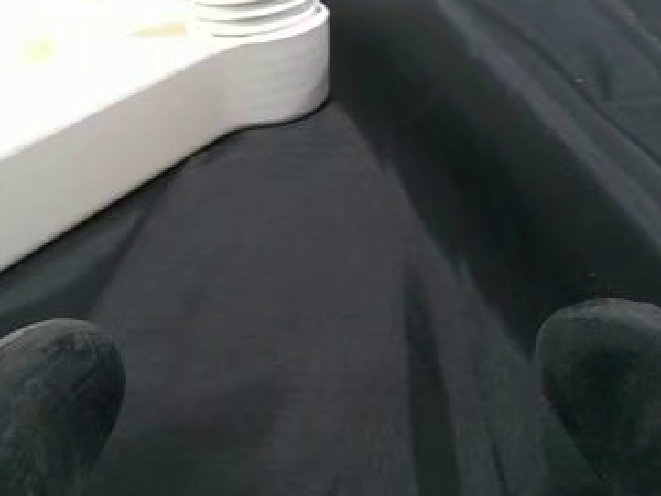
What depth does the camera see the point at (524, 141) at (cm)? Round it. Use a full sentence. In camera coordinates, the point at (524, 141) has a depth of 20cm.
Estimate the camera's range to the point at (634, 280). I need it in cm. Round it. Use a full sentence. The point at (634, 280) lies at roughly 17cm from the camera.
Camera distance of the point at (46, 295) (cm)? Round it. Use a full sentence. Seen from the camera, the point at (46, 295) lies at a depth of 19cm.
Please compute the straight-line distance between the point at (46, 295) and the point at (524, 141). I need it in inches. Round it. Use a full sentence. In the real scene, the point at (46, 295) and the point at (524, 141) are separated by 5in, point to point.
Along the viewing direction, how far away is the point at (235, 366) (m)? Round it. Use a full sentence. In camera coordinates, the point at (235, 366) has a depth of 0.16m.
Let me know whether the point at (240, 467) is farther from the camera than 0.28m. Nope.
